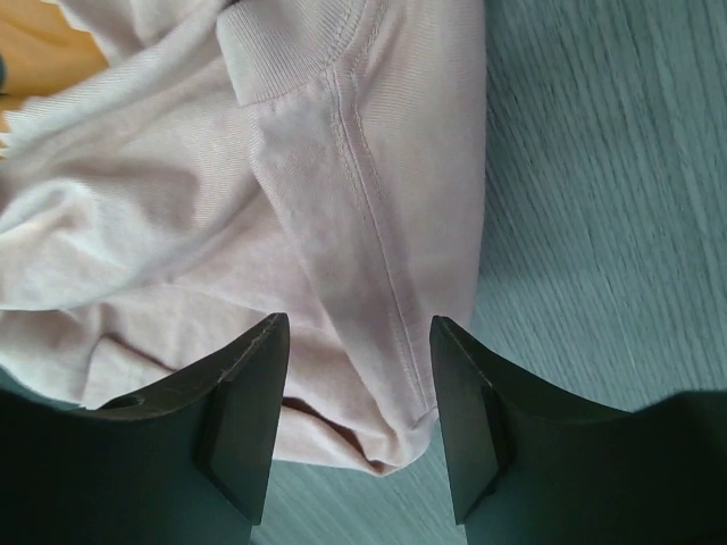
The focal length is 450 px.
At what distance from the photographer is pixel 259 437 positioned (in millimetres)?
110

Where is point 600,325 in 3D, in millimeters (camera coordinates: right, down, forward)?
(90, 20, 169)

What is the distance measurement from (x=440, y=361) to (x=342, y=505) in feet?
0.593

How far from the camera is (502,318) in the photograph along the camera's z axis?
175mm

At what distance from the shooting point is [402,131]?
124 millimetres

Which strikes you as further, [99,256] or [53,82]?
[99,256]

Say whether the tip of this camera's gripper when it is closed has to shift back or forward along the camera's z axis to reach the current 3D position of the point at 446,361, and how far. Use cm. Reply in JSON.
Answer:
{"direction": "back", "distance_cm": 3.2}

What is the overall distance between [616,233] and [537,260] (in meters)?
0.027

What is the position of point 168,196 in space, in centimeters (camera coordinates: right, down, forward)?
(-6.7, -2.6, 15.1)

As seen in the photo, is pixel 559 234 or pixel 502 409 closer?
pixel 502 409

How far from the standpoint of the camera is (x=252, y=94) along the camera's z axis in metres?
0.114

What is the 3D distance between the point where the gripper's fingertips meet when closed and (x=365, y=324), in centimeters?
0.3

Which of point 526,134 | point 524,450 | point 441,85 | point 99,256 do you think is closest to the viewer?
point 524,450

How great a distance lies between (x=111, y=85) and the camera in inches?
5.18

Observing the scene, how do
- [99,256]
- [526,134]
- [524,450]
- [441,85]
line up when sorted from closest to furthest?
[524,450] → [441,85] → [526,134] → [99,256]

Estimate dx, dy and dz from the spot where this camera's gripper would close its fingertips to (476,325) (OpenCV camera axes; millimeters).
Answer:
(48, 4, 30)

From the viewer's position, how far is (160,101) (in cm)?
13.9

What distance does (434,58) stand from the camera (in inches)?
4.53

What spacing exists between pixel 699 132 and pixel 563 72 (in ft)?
0.144

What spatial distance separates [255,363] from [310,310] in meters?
0.068

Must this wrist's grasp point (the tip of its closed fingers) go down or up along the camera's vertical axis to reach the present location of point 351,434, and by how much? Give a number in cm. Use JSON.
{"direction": "down", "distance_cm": 5.5}

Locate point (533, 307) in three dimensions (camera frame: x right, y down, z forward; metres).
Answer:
(0.064, 0.013, 0.170)

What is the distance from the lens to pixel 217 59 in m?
0.131

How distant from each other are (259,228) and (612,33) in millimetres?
126

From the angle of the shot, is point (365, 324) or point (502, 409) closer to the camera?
point (502, 409)

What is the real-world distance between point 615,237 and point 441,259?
0.062m

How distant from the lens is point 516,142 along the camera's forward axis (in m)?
0.141
